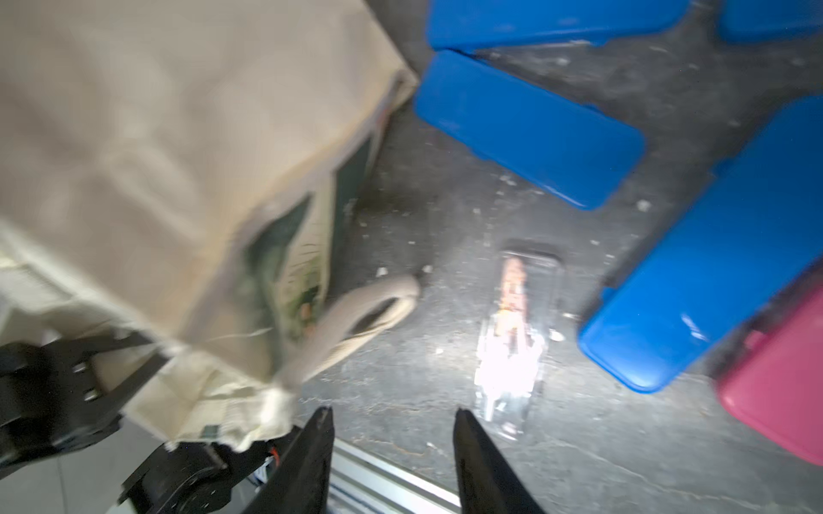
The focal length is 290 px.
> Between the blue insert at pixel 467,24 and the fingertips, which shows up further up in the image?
In the image, the blue insert at pixel 467,24 appears further up.
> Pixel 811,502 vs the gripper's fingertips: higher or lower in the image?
Pixel 811,502 is lower in the image.
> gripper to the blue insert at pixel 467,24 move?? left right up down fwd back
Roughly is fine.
The fingertips need to go 0.05 m right, 0.14 m up and 0.20 m forward.
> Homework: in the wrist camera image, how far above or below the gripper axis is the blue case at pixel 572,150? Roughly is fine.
I'd say 0.06 m up.
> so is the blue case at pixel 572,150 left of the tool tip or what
Nope.
